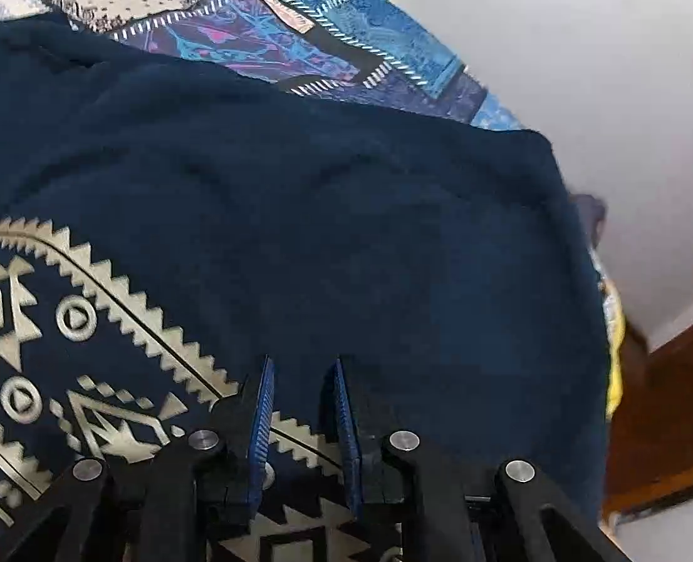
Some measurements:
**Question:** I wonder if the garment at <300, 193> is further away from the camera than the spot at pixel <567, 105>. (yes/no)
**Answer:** No.

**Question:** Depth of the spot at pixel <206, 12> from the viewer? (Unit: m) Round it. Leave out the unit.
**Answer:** 0.33

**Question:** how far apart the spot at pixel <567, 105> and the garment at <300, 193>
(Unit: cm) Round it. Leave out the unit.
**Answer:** 136

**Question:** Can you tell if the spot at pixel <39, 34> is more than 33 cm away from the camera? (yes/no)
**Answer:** No.

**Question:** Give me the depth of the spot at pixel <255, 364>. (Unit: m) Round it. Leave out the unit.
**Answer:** 0.11

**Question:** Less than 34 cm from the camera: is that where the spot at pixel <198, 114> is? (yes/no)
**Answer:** Yes.

